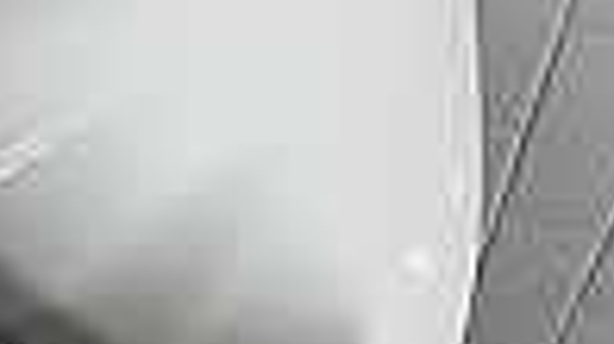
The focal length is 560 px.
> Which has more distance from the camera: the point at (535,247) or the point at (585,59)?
The point at (535,247).
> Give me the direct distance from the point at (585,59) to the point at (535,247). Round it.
About 16 centimetres.
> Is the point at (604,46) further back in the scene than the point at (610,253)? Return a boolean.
False
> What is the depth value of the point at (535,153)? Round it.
About 42 centimetres.
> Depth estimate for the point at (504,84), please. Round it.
About 40 centimetres.
